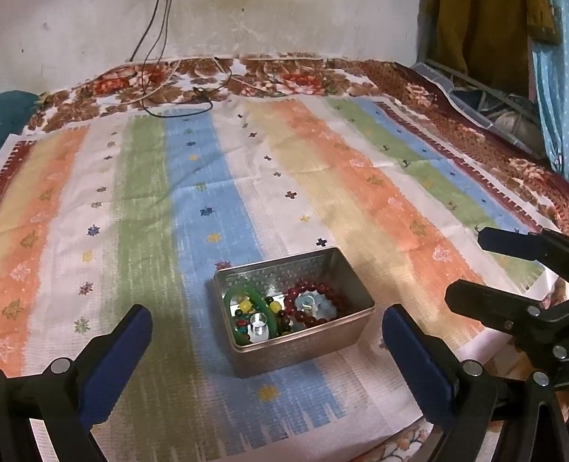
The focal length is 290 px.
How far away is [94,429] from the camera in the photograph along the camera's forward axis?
0.179 meters

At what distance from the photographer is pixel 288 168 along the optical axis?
21.28 inches

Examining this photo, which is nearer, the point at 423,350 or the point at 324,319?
the point at 423,350

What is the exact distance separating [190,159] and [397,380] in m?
0.513

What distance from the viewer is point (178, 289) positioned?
1.061 feet

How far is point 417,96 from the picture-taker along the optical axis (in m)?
1.030

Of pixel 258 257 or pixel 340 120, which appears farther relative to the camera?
pixel 340 120

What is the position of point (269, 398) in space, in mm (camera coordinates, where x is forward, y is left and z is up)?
(240, 12, -160)

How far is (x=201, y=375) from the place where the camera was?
249 mm

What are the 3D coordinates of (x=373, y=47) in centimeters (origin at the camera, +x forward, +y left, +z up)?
(109.8, -43.6, 86.1)

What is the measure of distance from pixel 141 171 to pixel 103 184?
0.261 feet

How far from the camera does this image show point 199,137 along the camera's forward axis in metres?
0.606

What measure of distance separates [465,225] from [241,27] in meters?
1.002

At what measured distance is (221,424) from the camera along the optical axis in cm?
21.3

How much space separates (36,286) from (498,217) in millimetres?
871

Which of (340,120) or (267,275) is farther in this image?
(340,120)

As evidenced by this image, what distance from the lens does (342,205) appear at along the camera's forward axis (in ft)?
1.574

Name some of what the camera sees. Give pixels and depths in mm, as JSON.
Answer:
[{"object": "striped cloth", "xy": [215, 182], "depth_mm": 489}, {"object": "floral blanket", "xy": [261, 76], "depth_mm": 905}]
